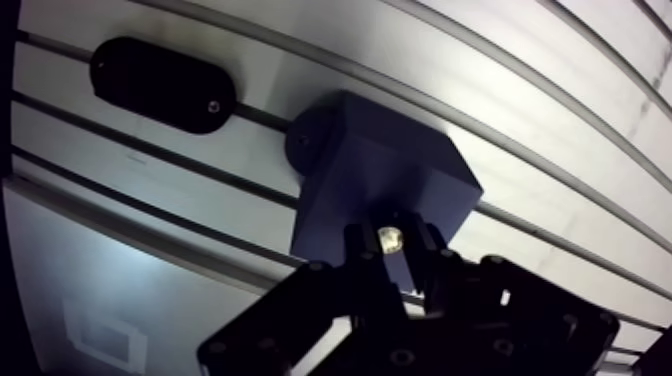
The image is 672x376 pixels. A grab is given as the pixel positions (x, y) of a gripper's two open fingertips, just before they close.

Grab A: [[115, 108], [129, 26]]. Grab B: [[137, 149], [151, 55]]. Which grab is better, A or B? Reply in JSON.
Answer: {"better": "A", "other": "finger_hits_object"}

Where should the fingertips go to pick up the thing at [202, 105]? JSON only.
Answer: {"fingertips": [[136, 122], [155, 25]]}

